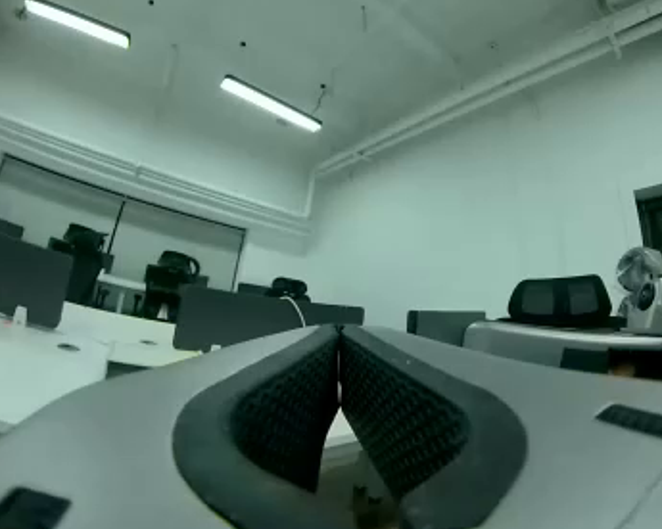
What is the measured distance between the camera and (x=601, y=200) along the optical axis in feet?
5.443

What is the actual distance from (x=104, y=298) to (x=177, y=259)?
33.83 inches

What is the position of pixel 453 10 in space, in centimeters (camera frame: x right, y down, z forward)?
(109.4, -213.8, 175.6)

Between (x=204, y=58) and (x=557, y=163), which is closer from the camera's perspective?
(x=557, y=163)

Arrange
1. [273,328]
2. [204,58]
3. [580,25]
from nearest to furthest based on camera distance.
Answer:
[273,328] < [580,25] < [204,58]

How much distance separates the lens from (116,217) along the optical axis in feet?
10.690

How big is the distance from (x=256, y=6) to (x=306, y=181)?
2838mm

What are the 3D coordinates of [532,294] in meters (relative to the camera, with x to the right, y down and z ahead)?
(0.725, 0.141, 0.955)

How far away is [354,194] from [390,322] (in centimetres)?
180.3

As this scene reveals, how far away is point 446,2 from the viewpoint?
169.4 cm

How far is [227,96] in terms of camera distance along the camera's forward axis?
10.709 ft

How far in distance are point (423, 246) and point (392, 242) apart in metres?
0.422

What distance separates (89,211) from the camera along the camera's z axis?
10.043ft

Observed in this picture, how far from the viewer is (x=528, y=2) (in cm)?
149.3

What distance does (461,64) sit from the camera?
2345mm

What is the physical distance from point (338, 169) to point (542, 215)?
2978 millimetres

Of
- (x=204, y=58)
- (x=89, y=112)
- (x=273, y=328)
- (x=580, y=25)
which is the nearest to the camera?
(x=273, y=328)

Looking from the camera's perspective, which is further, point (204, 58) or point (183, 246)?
point (183, 246)

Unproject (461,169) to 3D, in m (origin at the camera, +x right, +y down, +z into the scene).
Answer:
(1.339, -0.920, 2.674)

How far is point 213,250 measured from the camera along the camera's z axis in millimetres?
4034

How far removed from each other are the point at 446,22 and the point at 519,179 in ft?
5.227

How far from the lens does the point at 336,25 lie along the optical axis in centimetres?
211.1

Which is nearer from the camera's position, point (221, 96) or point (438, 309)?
point (438, 309)
